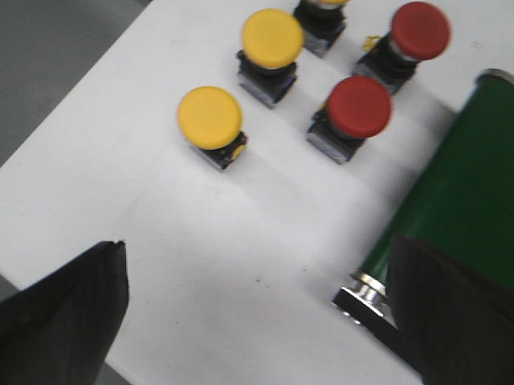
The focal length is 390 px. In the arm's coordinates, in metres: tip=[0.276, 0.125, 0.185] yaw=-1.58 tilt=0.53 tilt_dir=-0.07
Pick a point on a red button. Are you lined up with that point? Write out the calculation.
Red button: at (359, 107)
Going straight down, the gripper lands at: (241, 262)
Offset right in the picture ≈ 0.064 m
Offset up in the picture ≈ 0.094 m
Picture right, in the arm's axes = (cos(yaw), sin(yaw)) = (cos(-1.58), sin(-1.58)) = (-0.009, -1.000)
Picture up, in the arm's axes = (-sin(yaw), cos(yaw)) = (1.000, -0.009)
Move = offset right · picture right + offset up · picture up = 0.064 · (-0.009, -1.000) + 0.094 · (1.000, -0.009) = (0.093, -0.065) m
New position = tip + move = (0.276, 0.125) + (0.093, -0.065) = (0.369, 0.060) m
Distance to move = √(0.093² + (-0.065)²) = 0.113 m
Lined up (within 0.02 m)? 0.113 ≥ 0.02, so no
